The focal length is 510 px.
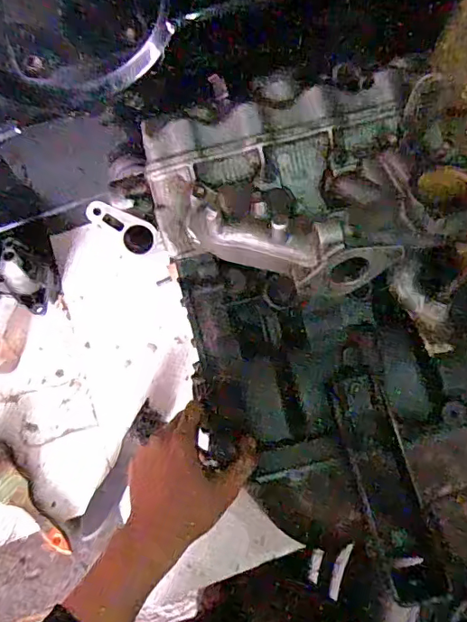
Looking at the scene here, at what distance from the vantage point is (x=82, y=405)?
0.734 metres

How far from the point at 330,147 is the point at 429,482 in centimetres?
34.7

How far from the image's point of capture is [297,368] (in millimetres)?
528

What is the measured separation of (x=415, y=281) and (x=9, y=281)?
541mm

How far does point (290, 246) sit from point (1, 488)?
0.530 metres

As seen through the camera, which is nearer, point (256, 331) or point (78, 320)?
point (256, 331)

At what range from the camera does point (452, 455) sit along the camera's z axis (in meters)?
0.512

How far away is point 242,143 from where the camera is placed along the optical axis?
1.670ft

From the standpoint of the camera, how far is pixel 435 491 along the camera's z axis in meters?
0.513

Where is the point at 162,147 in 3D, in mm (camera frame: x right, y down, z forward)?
(-73, -167, 513)

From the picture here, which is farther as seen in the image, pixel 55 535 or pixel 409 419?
pixel 55 535

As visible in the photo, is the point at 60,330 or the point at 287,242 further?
the point at 60,330

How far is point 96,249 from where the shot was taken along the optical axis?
803 millimetres

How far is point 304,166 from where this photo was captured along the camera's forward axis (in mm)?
514

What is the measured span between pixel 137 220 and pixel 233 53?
24.6cm

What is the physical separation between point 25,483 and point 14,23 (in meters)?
0.561

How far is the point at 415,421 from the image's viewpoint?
1.715ft

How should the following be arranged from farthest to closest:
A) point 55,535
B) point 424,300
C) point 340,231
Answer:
point 55,535 → point 424,300 → point 340,231

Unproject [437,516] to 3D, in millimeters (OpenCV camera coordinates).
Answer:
(201, 202, 514)

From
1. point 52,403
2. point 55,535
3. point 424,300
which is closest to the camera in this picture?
point 424,300

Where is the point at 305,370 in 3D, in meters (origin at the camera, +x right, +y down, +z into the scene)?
(0.074, 0.061, 0.528)

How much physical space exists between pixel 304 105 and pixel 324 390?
292 millimetres

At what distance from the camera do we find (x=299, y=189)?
1.684ft
